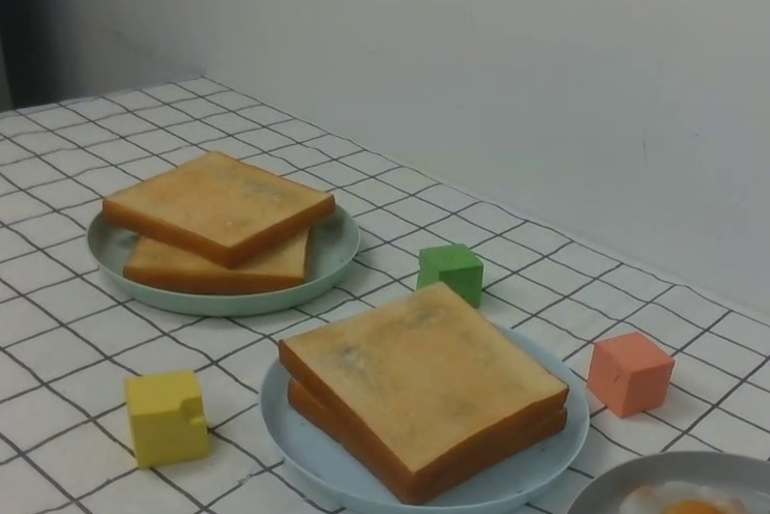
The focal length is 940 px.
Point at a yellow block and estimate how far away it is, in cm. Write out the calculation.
Position in the image: (165, 402)
Opposite edges: (161, 374), (174, 462)
Apparent size = sqrt((174 - 161)^2 + (462 - 374)^2) = 89 px
Actual size: about 4.7 cm
Depth = focal length * actual size / apparent size = 940 * 4.7 / 89 = 49.6 cm
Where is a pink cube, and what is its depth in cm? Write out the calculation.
Position in the image: (629, 374)
Opposite edges: (619, 415), (639, 333)
Apparent size = sqrt((639 - 619)^2 + (415 - 333)^2) = 84 px
Actual size: about 5.4 cm
Depth = focal length * actual size / apparent size = 940 * 5.4 / 84 = 60.4 cm
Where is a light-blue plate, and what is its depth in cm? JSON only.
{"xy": [514, 480], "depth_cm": 50.7}
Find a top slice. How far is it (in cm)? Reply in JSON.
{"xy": [215, 205], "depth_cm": 67.2}
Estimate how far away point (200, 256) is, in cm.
63.8
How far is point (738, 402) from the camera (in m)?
0.595
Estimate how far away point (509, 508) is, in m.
0.477
